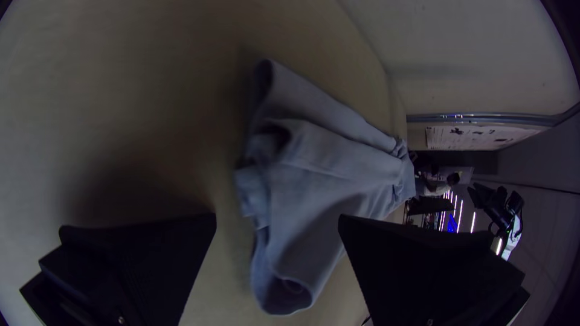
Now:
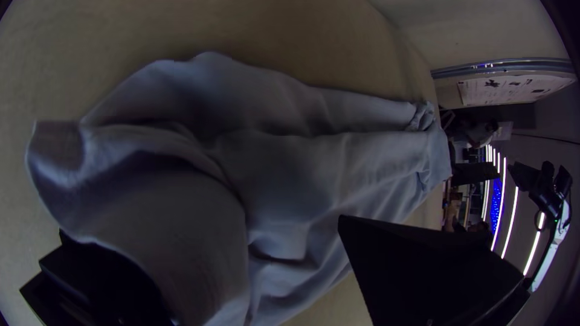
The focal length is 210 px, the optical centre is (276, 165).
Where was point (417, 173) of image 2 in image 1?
[393, 186]
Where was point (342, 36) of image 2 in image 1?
[367, 88]
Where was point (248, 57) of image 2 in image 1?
[341, 93]
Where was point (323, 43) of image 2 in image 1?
[361, 91]
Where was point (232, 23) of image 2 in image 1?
[337, 71]
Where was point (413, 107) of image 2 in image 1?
[395, 141]
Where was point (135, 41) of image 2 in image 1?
[309, 63]
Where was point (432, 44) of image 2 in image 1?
[413, 95]
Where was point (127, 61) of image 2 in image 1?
[308, 74]
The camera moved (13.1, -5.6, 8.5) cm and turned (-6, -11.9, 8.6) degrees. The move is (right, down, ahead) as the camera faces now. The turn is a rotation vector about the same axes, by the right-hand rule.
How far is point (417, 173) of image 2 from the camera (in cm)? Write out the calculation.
In image 1: (393, 186)
Lens distortion: too large to triangulate
Depth ≈ 29.0 cm
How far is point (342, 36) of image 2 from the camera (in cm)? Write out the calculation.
In image 1: (367, 88)
Lens distortion: too large to triangulate
Depth ≈ 19.7 cm
